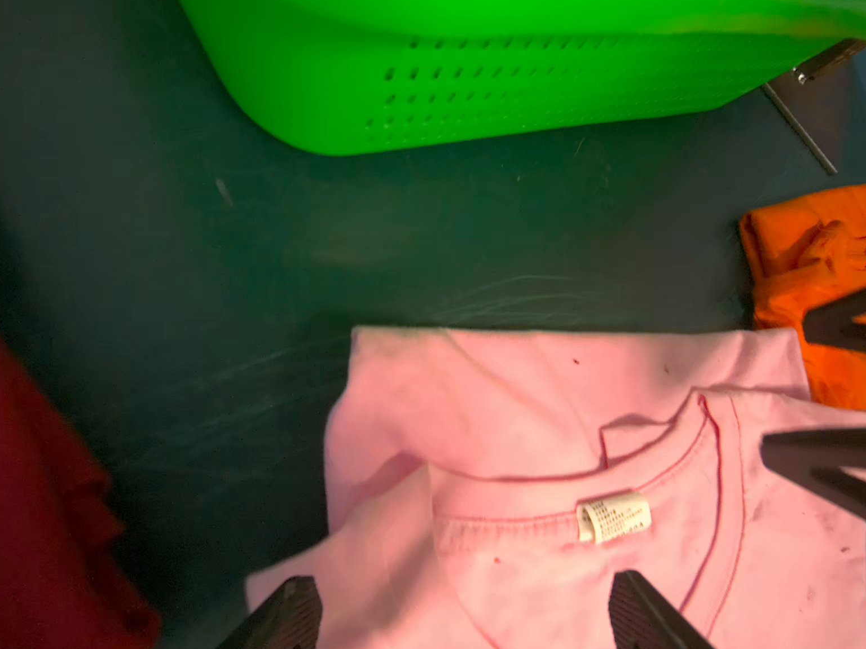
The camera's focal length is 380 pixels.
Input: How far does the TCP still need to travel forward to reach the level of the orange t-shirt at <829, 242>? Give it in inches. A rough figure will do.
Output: The axial distance from the jaws to the orange t-shirt at <829, 242> is 8 in.
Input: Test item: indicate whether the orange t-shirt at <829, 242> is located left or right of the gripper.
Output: The lateral correction needed for the orange t-shirt at <829, 242> is to the right.
